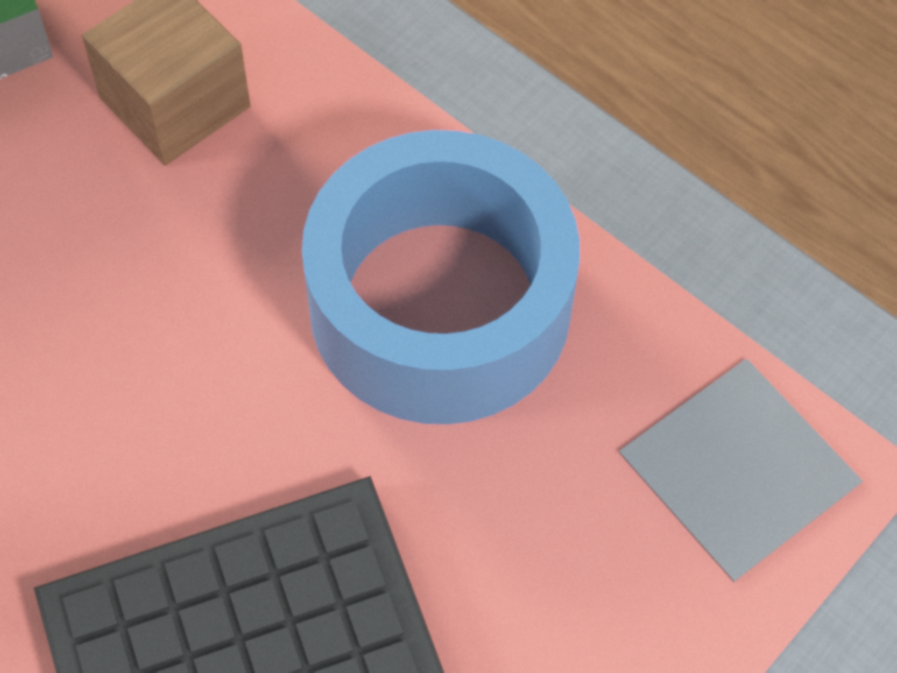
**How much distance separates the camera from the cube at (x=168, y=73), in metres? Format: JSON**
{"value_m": 0.695}

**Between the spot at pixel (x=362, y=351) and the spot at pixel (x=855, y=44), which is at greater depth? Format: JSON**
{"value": "spot at pixel (x=855, y=44)"}

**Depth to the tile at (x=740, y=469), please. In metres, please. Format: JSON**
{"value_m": 0.666}

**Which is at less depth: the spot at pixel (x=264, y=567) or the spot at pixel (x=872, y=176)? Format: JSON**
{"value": "spot at pixel (x=264, y=567)"}

